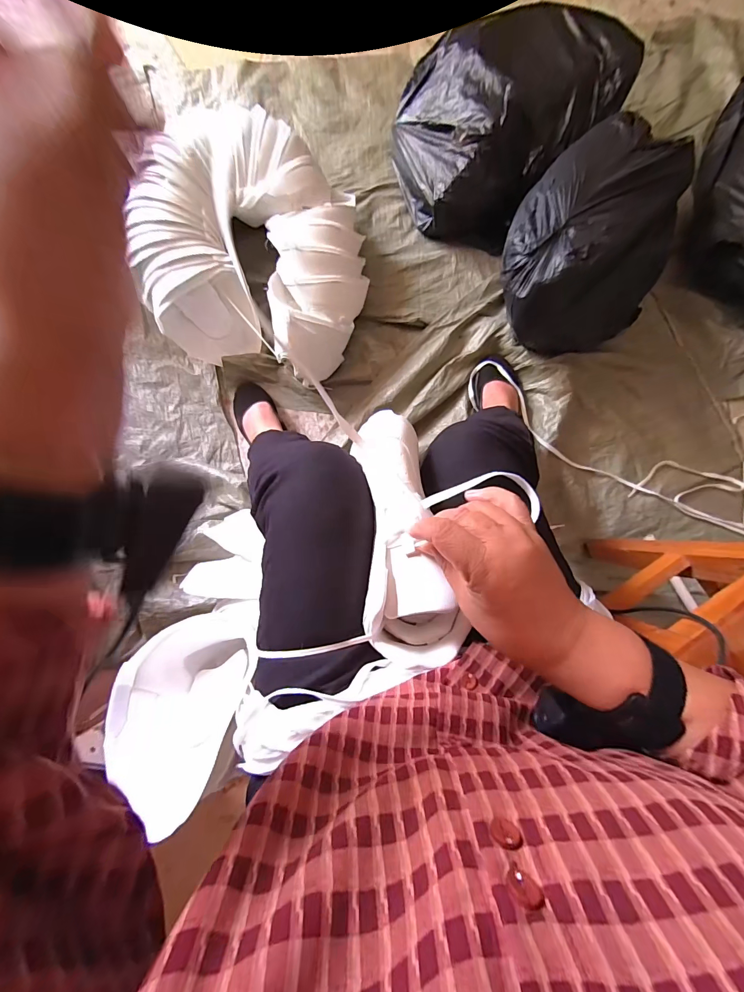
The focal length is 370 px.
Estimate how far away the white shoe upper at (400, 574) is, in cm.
35.6
